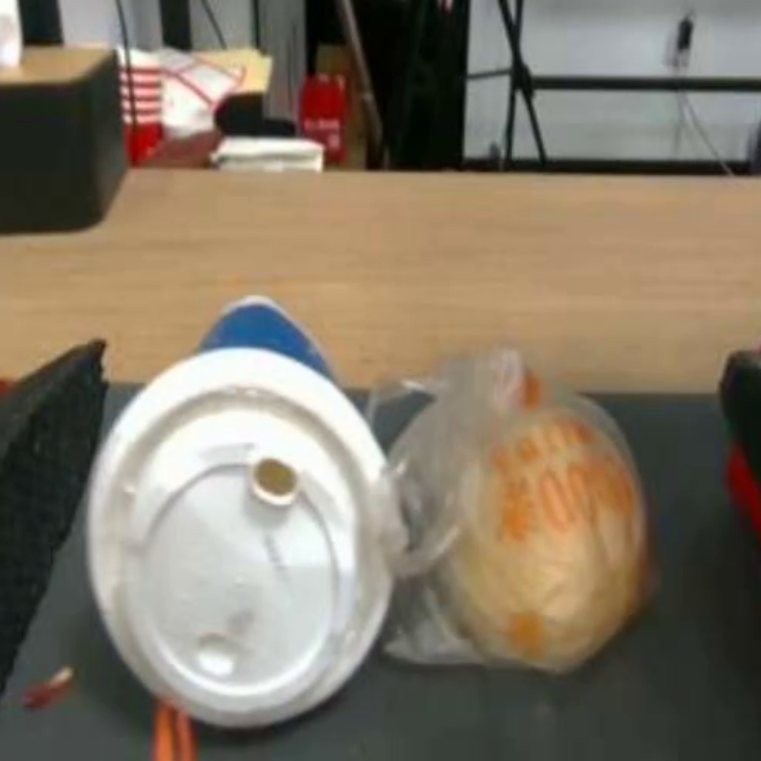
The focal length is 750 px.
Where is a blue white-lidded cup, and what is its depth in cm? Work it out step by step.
Location: (239, 557)
Edge pixels: (86, 536), (397, 536)
Apparent size = 397 − 86 = 311 px
Physical size ≈ 8.7 cm
Distance from the camera = focal length × physical size ÷ apparent size = 750 × 8.7 ÷ 311 = 21.0 cm
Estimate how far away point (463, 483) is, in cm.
24.9
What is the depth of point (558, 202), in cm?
53.9
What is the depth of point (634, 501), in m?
0.252
